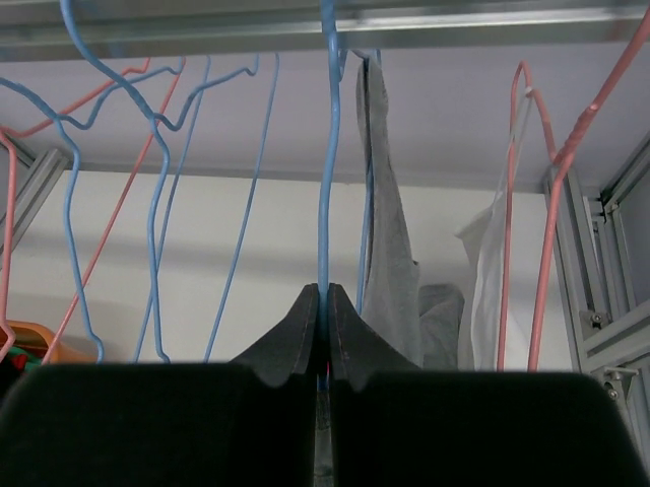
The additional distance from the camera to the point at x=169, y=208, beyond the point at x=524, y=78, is 256 mm.
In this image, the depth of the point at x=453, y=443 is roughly 30 mm.
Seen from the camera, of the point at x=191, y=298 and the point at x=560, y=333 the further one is the point at x=191, y=298.
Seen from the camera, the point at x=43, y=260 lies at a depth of 759 mm.
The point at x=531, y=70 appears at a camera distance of 505 mm.
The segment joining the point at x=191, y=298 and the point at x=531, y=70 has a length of 607 mm.
